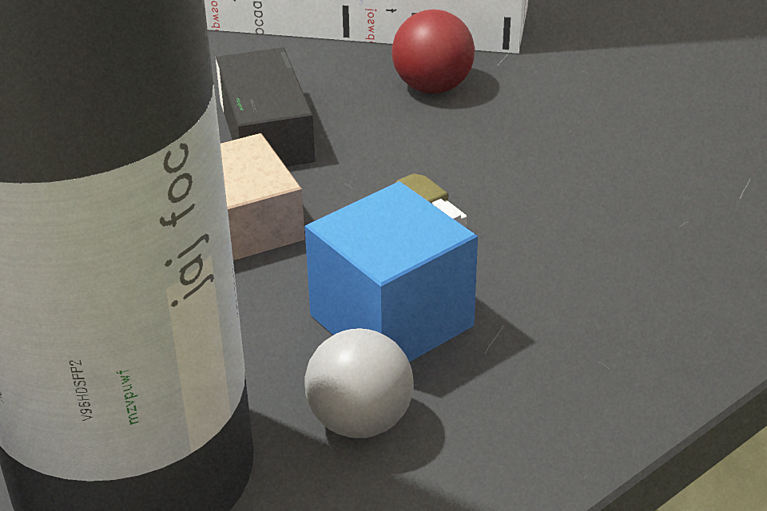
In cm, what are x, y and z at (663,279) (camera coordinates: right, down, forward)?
(11.9, 1.0, 53.9)

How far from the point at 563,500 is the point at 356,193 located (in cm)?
20.1

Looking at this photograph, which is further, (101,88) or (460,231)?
(460,231)

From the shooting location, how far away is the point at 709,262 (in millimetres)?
547

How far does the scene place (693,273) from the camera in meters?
0.541

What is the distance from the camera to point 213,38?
2.327 feet

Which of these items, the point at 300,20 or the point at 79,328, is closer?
the point at 79,328

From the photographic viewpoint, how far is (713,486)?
50.83 inches

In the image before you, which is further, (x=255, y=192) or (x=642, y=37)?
(x=642, y=37)

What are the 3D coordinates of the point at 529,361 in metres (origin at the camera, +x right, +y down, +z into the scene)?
(0.058, 0.042, 0.499)

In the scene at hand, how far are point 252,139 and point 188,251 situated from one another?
0.700 feet

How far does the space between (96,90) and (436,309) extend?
0.681ft

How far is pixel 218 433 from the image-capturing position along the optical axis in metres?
0.417

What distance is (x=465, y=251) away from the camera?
0.486m

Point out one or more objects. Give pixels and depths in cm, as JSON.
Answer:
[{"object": "box", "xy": [267, 103], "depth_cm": 60.1}, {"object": "ball", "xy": [359, 383], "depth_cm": 44.2}]

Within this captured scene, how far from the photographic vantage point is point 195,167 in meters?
0.357

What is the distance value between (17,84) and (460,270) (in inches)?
8.70

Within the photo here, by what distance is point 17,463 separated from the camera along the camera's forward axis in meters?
0.408
